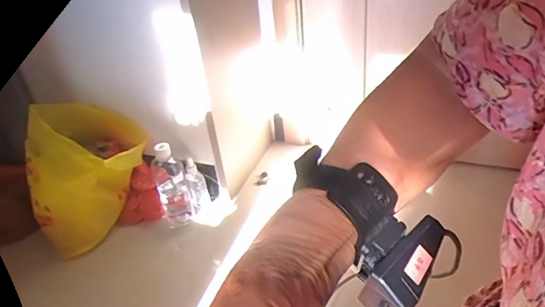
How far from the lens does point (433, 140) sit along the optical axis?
272mm

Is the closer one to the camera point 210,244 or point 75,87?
point 210,244

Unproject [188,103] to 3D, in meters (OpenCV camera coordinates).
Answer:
(-0.264, -0.158, 1.360)

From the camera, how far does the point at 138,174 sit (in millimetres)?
1031

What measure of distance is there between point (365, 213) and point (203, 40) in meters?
0.97

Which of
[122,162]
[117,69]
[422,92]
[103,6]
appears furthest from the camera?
[117,69]

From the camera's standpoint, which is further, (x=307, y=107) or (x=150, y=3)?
(x=307, y=107)

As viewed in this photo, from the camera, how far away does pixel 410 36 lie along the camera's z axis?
3.117 feet

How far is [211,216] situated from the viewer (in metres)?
1.03

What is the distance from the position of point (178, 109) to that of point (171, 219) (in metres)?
0.48

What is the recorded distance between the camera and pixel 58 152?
859 mm

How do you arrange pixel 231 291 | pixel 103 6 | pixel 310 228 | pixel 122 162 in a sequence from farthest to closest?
1. pixel 122 162
2. pixel 103 6
3. pixel 310 228
4. pixel 231 291

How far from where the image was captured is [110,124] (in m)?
1.04

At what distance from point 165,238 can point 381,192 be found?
0.79m

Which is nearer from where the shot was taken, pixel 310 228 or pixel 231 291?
pixel 231 291

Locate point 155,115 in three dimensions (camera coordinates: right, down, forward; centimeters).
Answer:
(-36.3, -12.0, 134.0)

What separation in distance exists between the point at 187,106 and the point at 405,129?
1151 mm

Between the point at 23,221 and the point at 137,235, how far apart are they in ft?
0.93

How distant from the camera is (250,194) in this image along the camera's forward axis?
41.17 inches

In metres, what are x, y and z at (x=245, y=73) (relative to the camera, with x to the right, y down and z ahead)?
(-0.077, -0.230, 1.235)

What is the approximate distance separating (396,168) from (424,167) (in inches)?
0.95

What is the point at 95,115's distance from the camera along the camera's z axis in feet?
3.29

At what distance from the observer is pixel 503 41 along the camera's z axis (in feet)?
0.72
